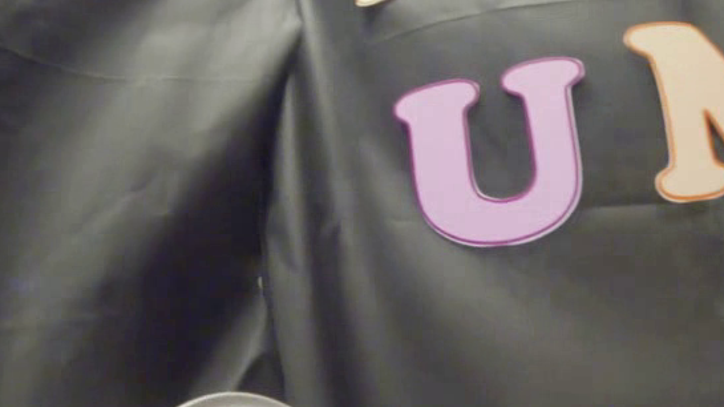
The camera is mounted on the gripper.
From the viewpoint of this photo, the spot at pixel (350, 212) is 0.65 m away.
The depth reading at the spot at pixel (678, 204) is 0.42 m.
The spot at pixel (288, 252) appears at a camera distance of 0.68 m.
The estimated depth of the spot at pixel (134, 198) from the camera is 0.55 m.
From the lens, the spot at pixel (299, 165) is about 0.72 m away.
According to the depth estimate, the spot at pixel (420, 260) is 0.58 m from the camera.
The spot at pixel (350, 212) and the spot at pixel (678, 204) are 0.46 m apart.
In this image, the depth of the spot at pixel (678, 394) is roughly 0.36 m.
